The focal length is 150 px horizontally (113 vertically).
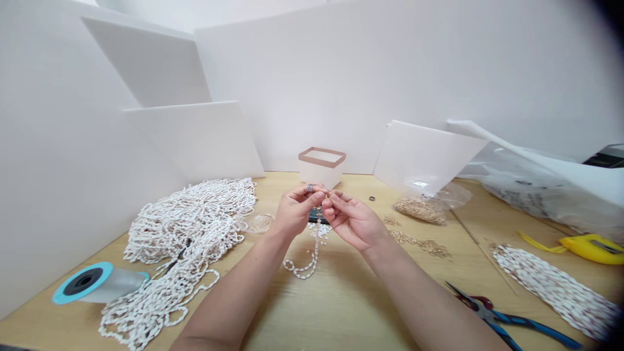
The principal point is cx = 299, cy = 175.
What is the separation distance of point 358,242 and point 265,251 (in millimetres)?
145

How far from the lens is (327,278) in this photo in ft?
1.080

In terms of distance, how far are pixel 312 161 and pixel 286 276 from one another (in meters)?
0.407

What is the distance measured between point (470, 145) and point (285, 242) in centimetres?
48.9

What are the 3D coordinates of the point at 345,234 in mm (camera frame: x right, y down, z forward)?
(72, 123, 240)

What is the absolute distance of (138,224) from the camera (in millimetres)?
381

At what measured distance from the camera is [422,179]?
0.449m

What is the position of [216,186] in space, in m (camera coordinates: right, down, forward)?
(-0.308, 0.057, 0.571)

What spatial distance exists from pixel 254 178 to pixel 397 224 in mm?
565

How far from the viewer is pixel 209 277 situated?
1.126ft

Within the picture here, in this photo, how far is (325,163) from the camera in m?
0.494

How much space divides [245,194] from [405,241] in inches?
20.31

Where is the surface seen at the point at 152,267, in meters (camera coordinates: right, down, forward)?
(-0.359, 0.299, 0.372)

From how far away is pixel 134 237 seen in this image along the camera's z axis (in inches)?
14.75

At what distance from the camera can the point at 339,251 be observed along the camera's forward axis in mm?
375

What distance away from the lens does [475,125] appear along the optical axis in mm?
292

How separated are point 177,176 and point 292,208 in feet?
1.827

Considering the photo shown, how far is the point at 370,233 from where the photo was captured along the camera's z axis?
21.3cm
